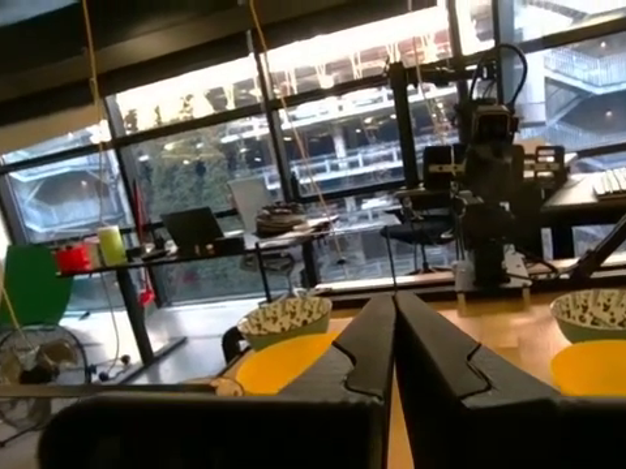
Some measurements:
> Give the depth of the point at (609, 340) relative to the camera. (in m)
roughly 0.40m
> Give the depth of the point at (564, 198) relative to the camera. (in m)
roughly 0.99m
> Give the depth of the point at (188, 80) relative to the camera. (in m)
roughly 3.24m
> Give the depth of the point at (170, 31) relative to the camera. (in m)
roughly 2.99m
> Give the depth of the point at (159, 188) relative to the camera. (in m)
roughly 3.51m
